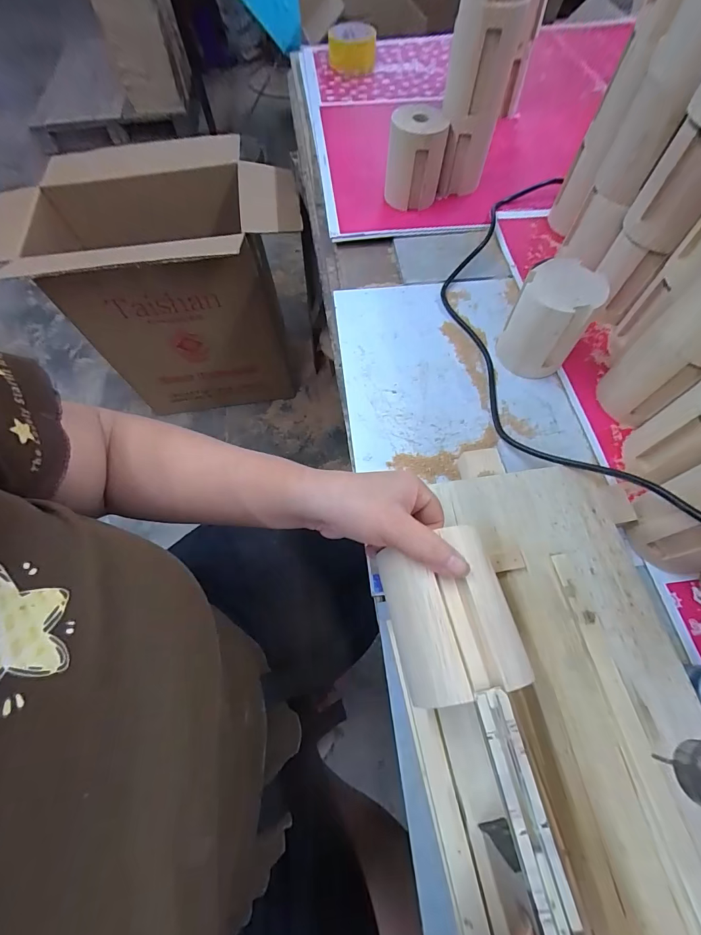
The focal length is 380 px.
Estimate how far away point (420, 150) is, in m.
0.537
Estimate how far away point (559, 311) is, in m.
0.386
